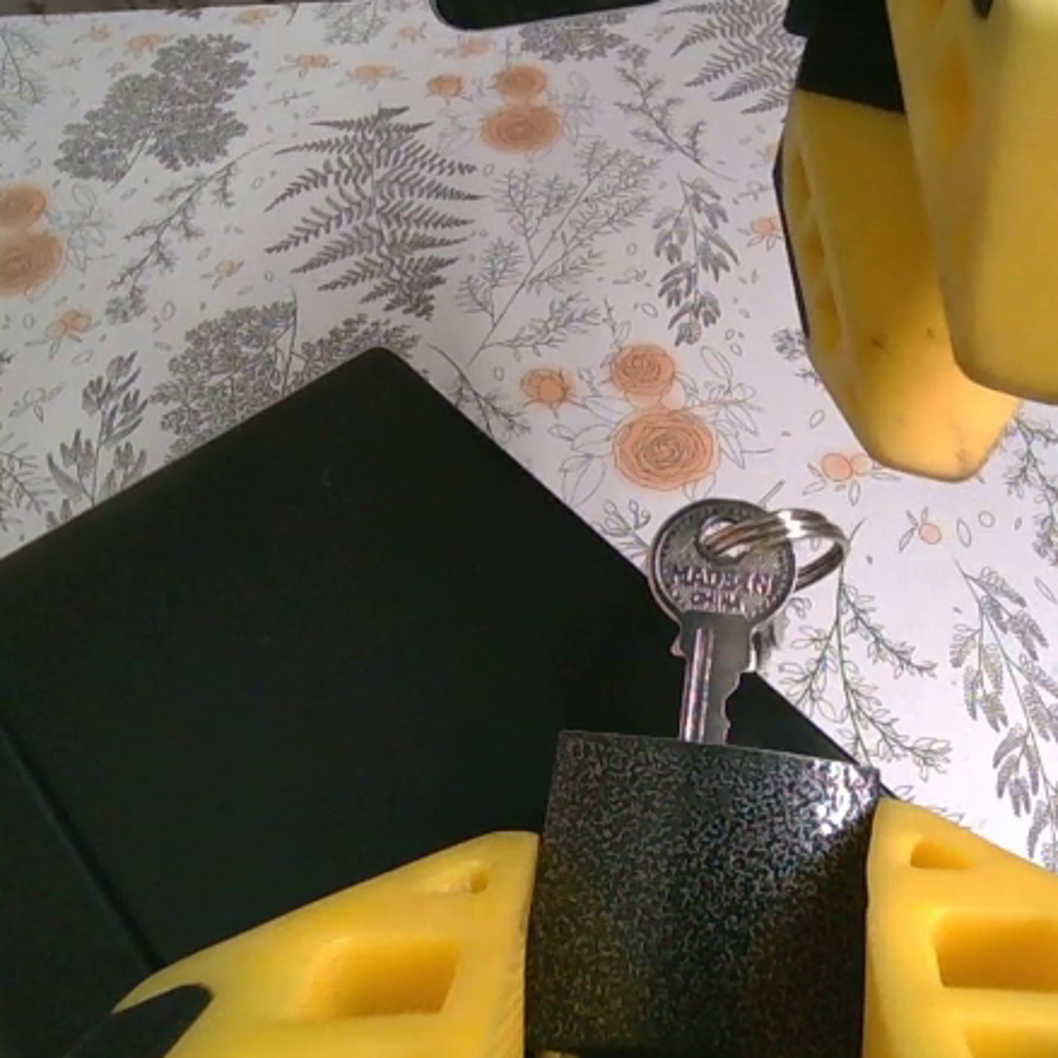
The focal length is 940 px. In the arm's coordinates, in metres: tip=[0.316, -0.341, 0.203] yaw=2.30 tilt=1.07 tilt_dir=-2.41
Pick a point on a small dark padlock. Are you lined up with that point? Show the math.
Small dark padlock: at (697, 801)
Going straight down, the gripper lands at: (686, 870)
Offset right in the picture ≈ 0.002 m
Offset up in the picture ≈ 0.004 m
Picture right, in the arm's axes = (cos(yaw), sin(yaw)) = (cos(2.30), sin(2.30)) = (-0.666, 0.746)
Picture up, in the arm's axes = (-sin(yaw), cos(yaw)) = (-0.746, -0.666)
Move = offset right * picture right + offset up * picture up = 0.002 * (-0.666, 0.746) + 0.004 * (-0.746, -0.666) = (-0.004, -0.001) m
Goal = tip + move = (0.316, -0.341) + (-0.004, -0.001) = (0.312, -0.342) m
Length of the move = sqrt((-0.004)^2 + (-0.001)^2) = 0.004 m
Lined up (within 0.02 m)? 0.004 < 0.02, so yes
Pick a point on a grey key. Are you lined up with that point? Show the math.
Grey key: at (721, 577)
Going straight down, the gripper lands at: (686, 870)
Offset right in the picture ≈ 0.005 m
Offset up in the picture ≈ 0.028 m
Picture right, in the arm's axes = (cos(yaw), sin(yaw)) = (cos(2.30), sin(2.30)) = (-0.666, 0.746)
Picture up, in the arm's axes = (-sin(yaw), cos(yaw)) = (-0.746, -0.666)
Move = offset right * picture right + offset up * picture up = 0.005 * (-0.666, 0.746) + 0.028 * (-0.746, -0.666) = (-0.024, -0.015) m
Goal = tip + move = (0.316, -0.341) + (-0.024, -0.015) = (0.292, -0.356) m
Length of the move = sqrt((-0.024)^2 + (-0.015)^2) = 0.028 m
Lined up (within 0.02 m)? 0.028 >= 0.02, so no
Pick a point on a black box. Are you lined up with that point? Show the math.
Black box: at (254, 647)
Going straight down, the gripper lands at: (686, 870)
Offset right in the picture ≈ -0.054 m
Offset up in the picture ≈ 0.031 m
Picture right, in the arm's axes = (cos(yaw), sin(yaw)) = (cos(2.30), sin(2.30)) = (-0.666, 0.746)
Picture up, in the arm's axes = (-sin(yaw), cos(yaw)) = (-0.746, -0.666)
Move = offset right * picture right + offset up * picture up = -0.054 * (-0.666, 0.746) + 0.031 * (-0.746, -0.666) = (0.013, -0.061) m
Goal = tip + move = (0.316, -0.341) + (0.013, -0.061) = (0.329, -0.402) m
Length of the move = sqrt(0.013^2 + (-0.061)^2) = 0.062 m
Lined up (within 0.02 m)? 0.062 >= 0.02, so no
